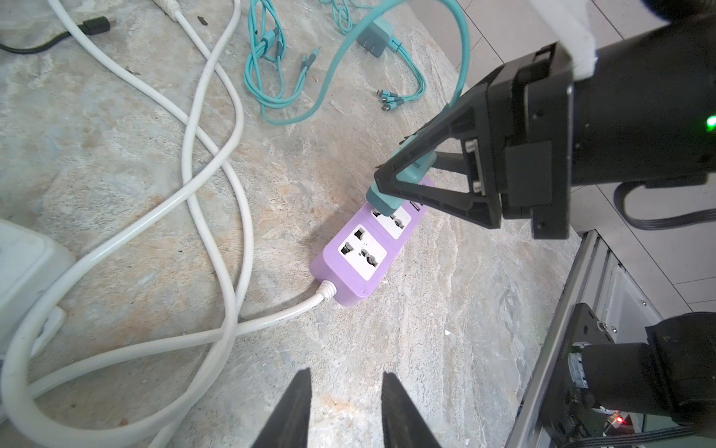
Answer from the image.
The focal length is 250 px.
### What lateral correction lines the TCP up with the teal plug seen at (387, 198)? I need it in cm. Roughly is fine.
3 to the right

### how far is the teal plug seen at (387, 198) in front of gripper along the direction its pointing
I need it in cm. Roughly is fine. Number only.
12

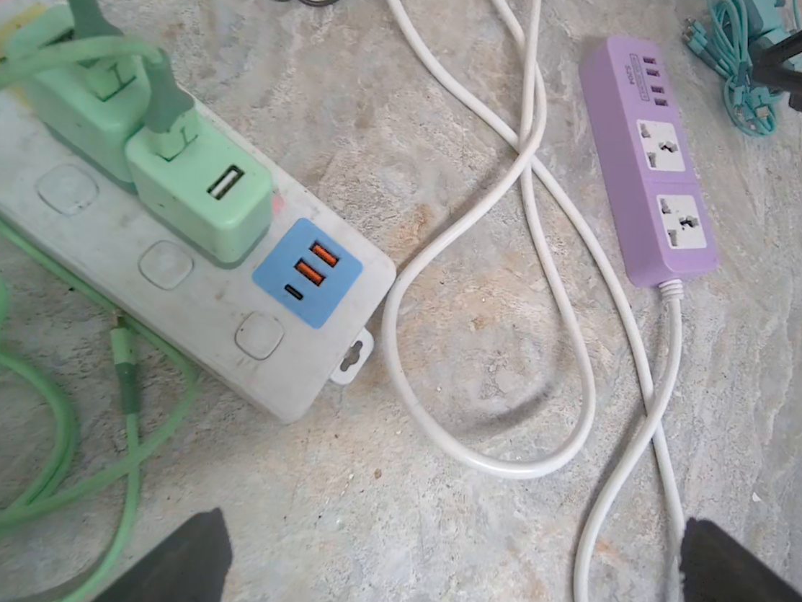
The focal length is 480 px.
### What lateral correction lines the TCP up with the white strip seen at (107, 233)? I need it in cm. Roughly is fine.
13 to the left

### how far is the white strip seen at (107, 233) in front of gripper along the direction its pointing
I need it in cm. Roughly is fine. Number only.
10

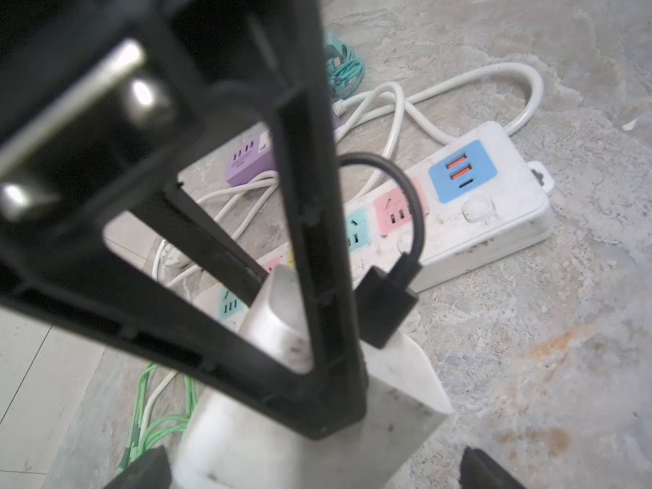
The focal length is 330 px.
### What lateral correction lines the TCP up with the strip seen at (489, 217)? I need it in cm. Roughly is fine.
10 to the right

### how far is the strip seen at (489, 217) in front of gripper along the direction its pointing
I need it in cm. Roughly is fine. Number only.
12

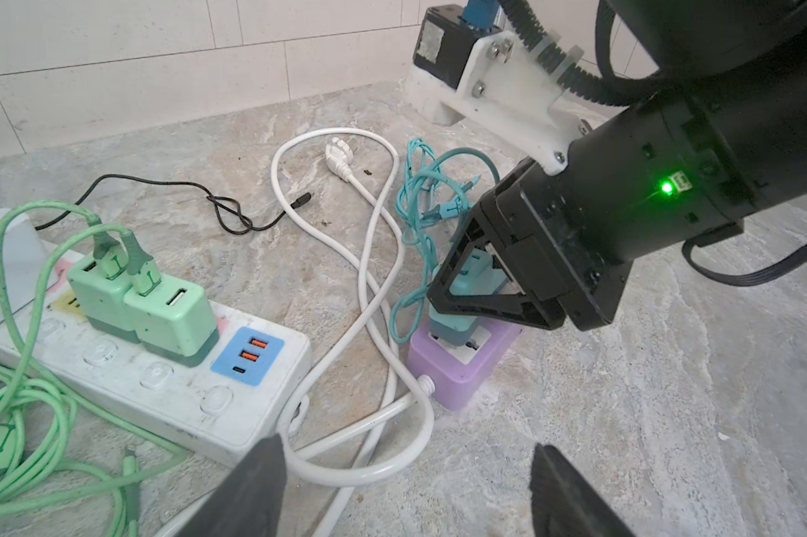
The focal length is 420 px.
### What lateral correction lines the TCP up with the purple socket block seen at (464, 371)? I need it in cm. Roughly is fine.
4 to the right

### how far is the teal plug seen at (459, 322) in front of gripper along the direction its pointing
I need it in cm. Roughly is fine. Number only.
14

